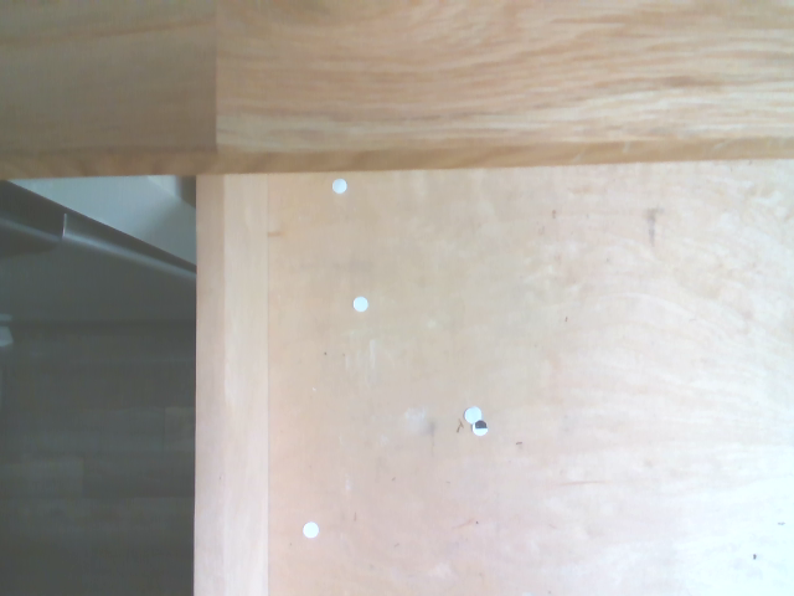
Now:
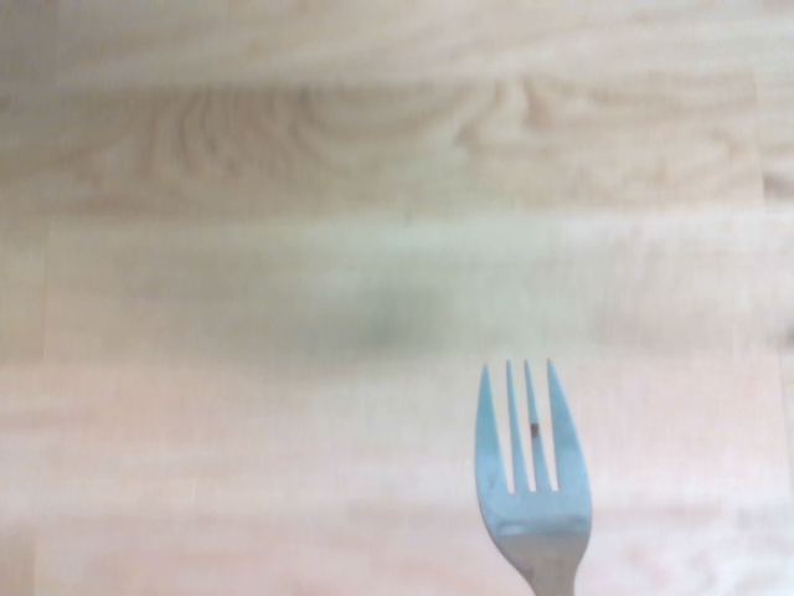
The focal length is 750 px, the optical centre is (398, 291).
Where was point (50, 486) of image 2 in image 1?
out of view
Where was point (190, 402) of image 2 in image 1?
out of view
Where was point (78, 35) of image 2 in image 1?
out of view
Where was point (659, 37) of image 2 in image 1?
out of view
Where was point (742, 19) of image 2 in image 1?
out of view
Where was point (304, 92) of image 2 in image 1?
out of view
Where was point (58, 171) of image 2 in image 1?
out of view
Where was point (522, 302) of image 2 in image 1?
out of view
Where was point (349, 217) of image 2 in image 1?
out of view
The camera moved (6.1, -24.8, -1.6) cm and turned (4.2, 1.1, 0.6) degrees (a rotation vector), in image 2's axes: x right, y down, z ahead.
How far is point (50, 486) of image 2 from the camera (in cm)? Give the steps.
Match in image 1: out of view, so can't triangulate
Depth by eye ~ 26.0 cm
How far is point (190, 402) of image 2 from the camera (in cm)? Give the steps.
Match in image 1: out of view, so can't triangulate
Depth by eye ~ 26.3 cm
